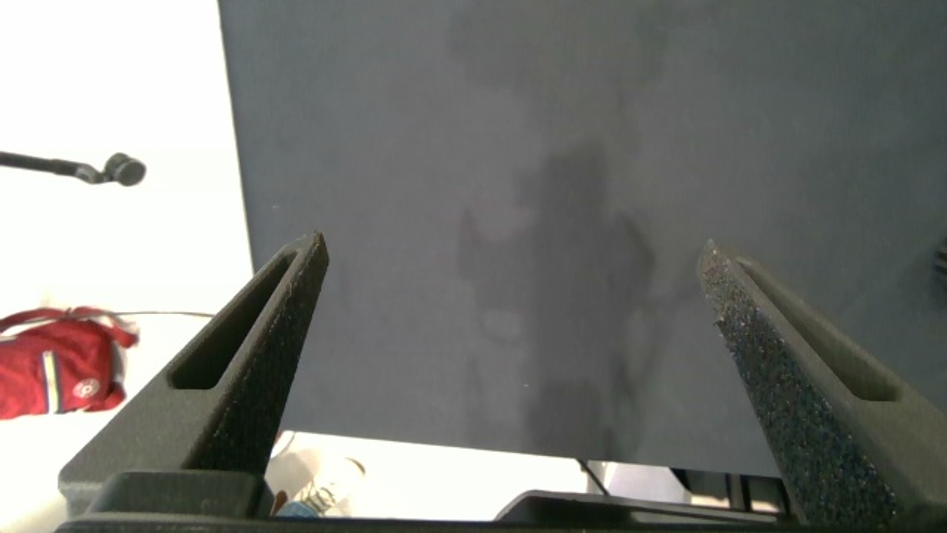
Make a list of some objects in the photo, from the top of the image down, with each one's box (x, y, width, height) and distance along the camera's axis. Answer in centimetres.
- black object: [0, 152, 146, 35]; 124.5 cm
- black object: [59, 235, 888, 298]; 7.1 cm
- black object: [934, 240, 13, 44]; 29.3 cm

